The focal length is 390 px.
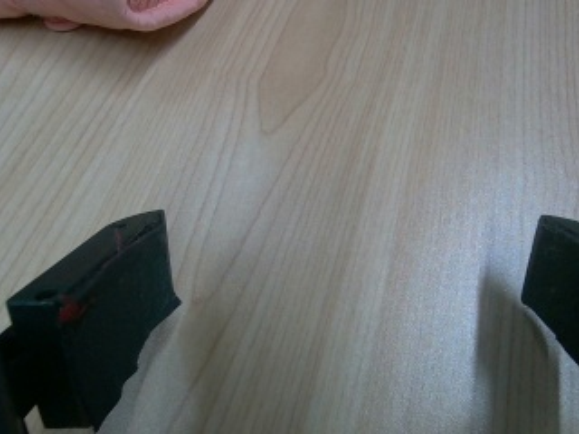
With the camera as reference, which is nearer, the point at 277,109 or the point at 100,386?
the point at 100,386

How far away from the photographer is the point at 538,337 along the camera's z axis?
3.65 inches

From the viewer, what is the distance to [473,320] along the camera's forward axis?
0.096 meters

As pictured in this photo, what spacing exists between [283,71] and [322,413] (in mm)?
113

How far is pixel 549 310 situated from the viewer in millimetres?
79

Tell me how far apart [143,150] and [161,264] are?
59 mm

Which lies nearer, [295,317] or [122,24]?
[295,317]

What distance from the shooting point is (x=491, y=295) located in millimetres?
99

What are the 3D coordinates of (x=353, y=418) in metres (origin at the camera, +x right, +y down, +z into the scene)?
(0.015, 0.046, 0.089)

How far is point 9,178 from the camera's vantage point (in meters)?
0.134

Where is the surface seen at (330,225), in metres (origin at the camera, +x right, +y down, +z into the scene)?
(0.012, 0.002, 0.113)

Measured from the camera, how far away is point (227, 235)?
115 mm

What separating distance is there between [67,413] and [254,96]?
0.108 metres

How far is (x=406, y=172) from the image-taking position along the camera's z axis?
4.67 inches

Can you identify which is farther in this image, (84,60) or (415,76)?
(84,60)

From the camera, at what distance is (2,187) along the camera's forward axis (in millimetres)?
133

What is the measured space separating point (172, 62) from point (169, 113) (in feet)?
0.086

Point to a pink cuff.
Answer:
(82, 9)
